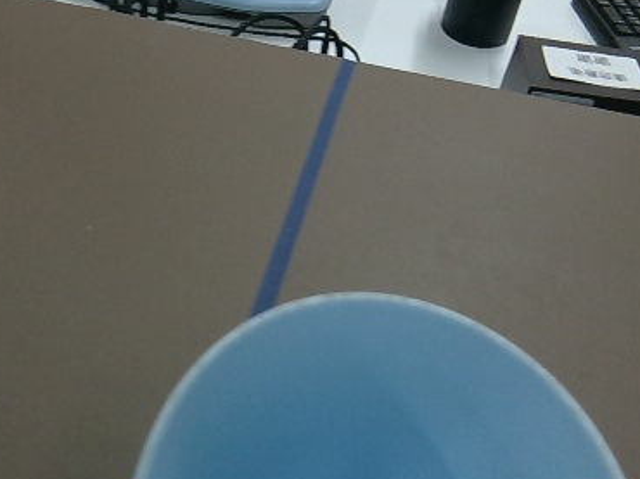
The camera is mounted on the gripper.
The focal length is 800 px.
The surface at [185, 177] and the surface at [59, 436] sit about 7 inches from each other.
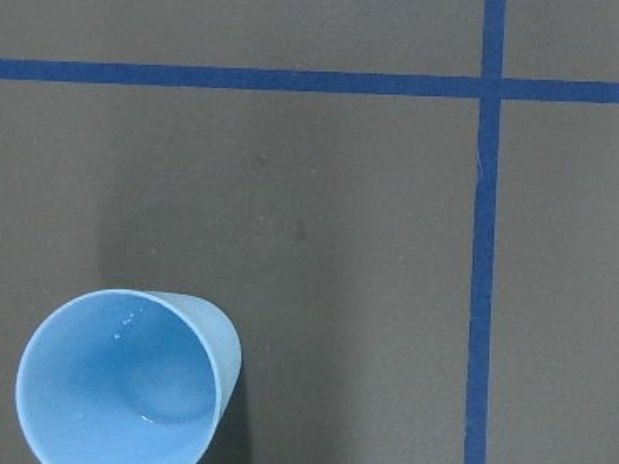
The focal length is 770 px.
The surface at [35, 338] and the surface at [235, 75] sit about 6 inches from each other.
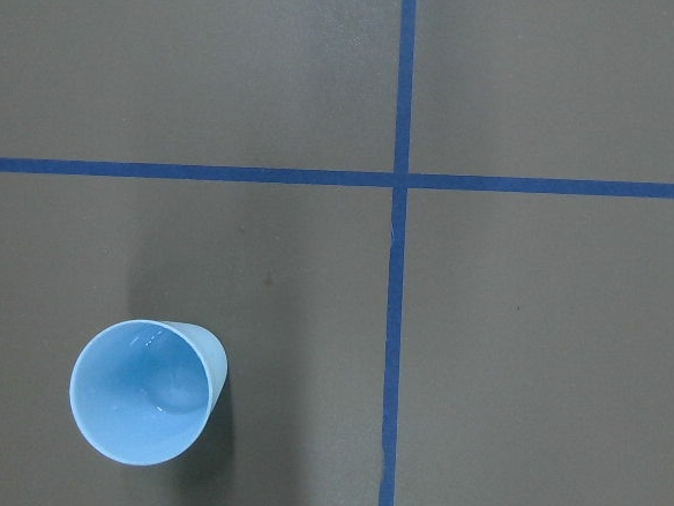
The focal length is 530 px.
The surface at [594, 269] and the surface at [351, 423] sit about 8 inches from each other.
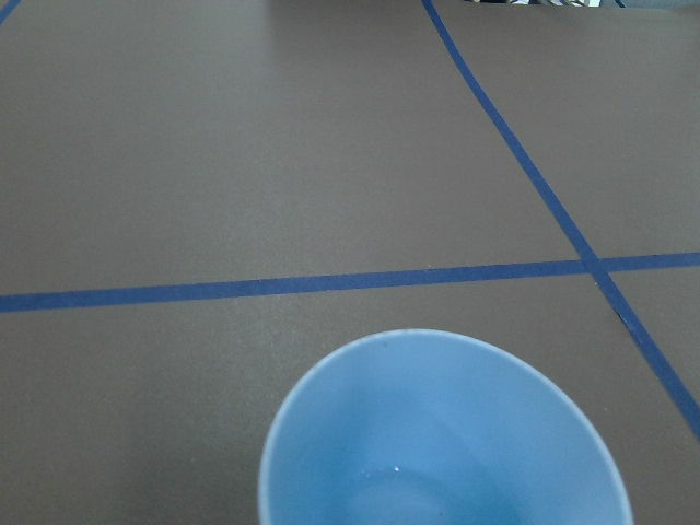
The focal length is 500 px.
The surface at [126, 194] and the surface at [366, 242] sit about 6 inches from each other.
